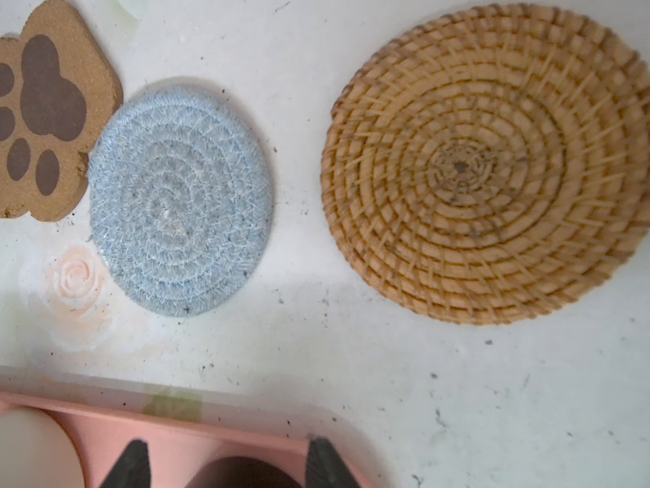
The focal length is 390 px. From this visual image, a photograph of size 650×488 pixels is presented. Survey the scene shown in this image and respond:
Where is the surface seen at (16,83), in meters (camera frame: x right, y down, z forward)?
(-0.187, -0.092, 0.200)

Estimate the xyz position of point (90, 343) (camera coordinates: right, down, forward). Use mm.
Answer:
(-134, 54, 201)

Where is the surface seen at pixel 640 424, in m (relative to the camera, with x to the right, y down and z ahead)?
(0.099, 0.055, 0.160)

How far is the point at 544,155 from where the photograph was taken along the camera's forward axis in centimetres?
15.6

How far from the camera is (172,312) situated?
183 mm

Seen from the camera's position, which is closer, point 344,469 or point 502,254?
point 344,469

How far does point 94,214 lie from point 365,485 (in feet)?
0.58

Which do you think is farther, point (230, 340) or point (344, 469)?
point (230, 340)

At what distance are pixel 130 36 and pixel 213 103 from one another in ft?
0.23

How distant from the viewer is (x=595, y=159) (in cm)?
15.4

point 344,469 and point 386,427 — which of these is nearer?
point 344,469

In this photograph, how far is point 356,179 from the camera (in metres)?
0.17

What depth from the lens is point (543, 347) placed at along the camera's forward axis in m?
0.16

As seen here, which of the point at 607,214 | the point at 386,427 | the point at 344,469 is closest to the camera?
the point at 344,469

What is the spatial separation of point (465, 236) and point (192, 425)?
0.14 meters

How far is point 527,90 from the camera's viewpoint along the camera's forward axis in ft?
0.51

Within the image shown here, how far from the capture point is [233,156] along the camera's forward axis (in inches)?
6.89

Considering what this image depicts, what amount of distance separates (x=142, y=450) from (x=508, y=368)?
0.440 feet

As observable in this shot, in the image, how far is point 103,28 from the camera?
0.19 meters

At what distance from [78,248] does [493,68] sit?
213mm

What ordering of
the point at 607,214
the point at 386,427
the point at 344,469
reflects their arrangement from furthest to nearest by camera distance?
the point at 386,427 → the point at 607,214 → the point at 344,469

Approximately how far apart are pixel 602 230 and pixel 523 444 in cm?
7.5

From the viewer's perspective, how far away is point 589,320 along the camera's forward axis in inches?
6.35
